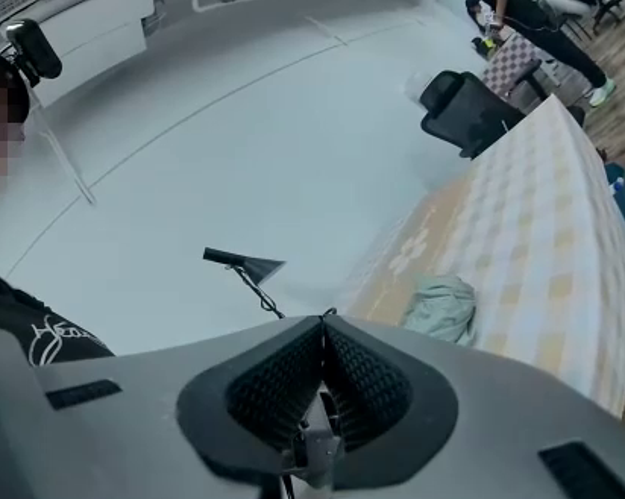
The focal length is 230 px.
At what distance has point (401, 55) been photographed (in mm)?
1926

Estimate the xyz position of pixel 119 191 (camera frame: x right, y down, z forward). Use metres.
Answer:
(-1.090, -0.273, 1.048)

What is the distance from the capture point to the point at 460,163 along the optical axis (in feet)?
5.347

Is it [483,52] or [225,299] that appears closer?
[225,299]

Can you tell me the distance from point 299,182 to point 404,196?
0.705 metres

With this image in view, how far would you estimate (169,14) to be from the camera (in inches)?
47.26

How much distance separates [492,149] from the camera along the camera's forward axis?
55.0 cm

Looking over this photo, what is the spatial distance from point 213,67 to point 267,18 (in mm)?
1059

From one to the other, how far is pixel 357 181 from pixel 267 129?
0.676 m

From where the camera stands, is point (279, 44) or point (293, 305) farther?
point (279, 44)

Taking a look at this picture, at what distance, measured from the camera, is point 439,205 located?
2.281 feet

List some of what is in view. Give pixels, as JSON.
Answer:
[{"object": "umbrella", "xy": [442, 308]}]

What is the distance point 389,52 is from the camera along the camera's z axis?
6.203ft

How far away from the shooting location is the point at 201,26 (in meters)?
1.439

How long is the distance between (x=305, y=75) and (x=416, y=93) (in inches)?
40.20

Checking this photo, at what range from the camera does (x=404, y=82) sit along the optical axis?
1.779 metres

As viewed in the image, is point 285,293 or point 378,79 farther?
point 378,79

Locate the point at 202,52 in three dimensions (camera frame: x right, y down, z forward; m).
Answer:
(-0.960, -1.592, 1.373)
